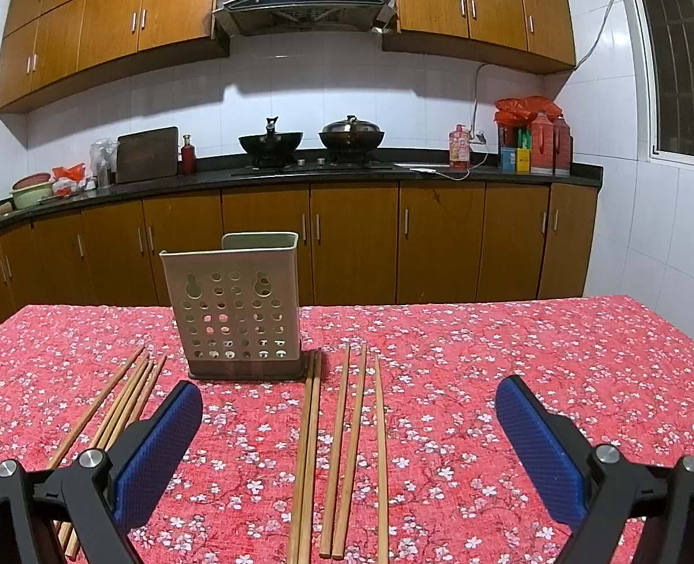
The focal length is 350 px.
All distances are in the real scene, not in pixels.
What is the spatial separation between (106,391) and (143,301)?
4.662 ft

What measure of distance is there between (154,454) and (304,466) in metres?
0.201

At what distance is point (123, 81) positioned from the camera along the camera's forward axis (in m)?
1.619

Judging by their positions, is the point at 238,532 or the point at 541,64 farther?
the point at 541,64

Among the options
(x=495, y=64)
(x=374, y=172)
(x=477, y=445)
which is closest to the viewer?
(x=477, y=445)

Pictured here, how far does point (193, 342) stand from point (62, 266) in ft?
5.605

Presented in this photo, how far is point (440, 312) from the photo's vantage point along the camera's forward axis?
514 mm

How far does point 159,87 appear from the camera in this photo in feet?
5.499

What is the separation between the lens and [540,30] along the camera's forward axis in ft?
4.605

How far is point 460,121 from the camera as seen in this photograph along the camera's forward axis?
1.924m

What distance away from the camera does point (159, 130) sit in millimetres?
1737

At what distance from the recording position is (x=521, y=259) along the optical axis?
1.645 m

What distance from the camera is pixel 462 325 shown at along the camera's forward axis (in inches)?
18.73

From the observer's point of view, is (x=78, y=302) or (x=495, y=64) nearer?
(x=78, y=302)

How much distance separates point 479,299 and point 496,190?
551 millimetres

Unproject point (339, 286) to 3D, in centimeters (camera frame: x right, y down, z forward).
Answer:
(-3.5, 2.1, 160.7)

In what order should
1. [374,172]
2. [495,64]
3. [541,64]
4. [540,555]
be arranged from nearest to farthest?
[540,555] < [374,172] < [541,64] < [495,64]

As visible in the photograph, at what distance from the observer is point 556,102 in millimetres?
1773

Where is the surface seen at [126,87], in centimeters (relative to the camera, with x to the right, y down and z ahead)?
(-137.9, -120.5, 163.8)

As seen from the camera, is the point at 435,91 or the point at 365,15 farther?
the point at 435,91

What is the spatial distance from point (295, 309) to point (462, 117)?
2.031 m

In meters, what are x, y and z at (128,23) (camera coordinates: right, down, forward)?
(-1.145, -1.347, 1.198)

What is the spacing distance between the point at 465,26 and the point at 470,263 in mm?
1254
